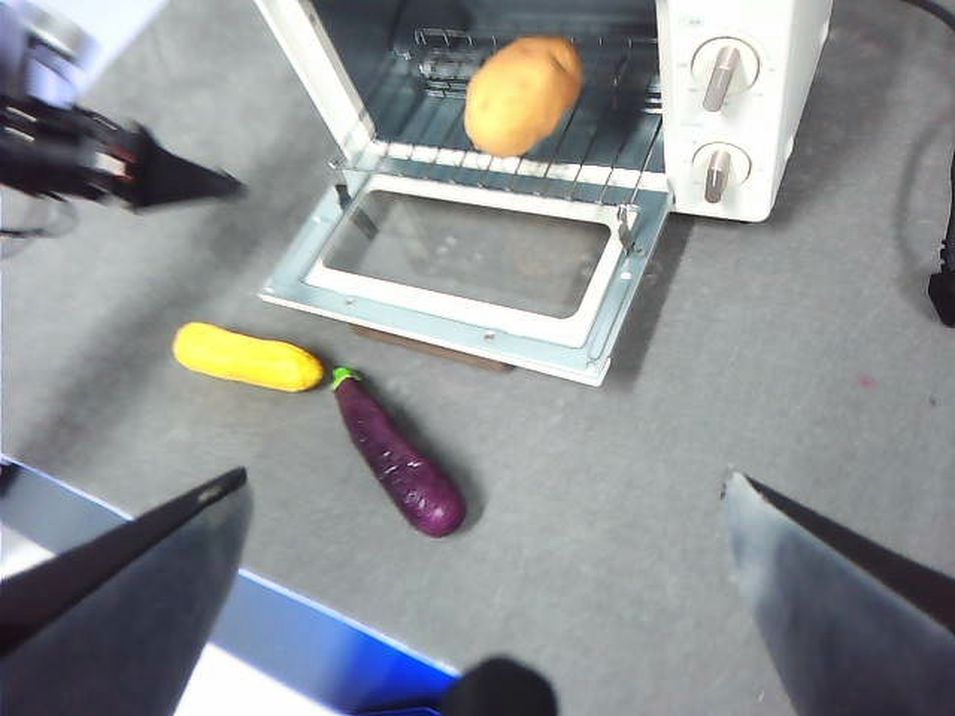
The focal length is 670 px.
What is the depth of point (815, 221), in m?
0.49
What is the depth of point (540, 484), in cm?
44.6
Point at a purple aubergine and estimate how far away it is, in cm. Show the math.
Pixel: (396, 457)
Edge pixels: (370, 470), (408, 439)
Apparent span = √((408 - 370)² + (470 - 439)²) = 49 px
Physical span ≈ 3.3 cm
Distance = focal length · physical span / apparent span = 670 · 3.3 / 49 = 45.1 cm
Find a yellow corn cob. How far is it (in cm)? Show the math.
Pixel: (246, 360)
Edge pixels: (244, 383), (254, 338)
Apparent span = √((254 - 244)² + (383 - 338)²) = 46 px
Physical span ≈ 3.7 cm
Distance = focal length · physical span / apparent span = 670 · 3.7 / 46 = 53.9 cm
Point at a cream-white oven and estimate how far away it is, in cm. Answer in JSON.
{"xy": [769, 149], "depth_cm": 41.8}
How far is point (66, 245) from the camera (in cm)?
70.7
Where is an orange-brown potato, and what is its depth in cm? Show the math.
Pixel: (523, 96)
Edge pixels: (468, 135), (577, 53)
Apparent span = √((577 - 468)² + (135 - 53)²) = 136 px
Physical span ≈ 9.1 cm
Distance = focal length · physical span / apparent span = 670 · 9.1 / 136 = 44.8 cm
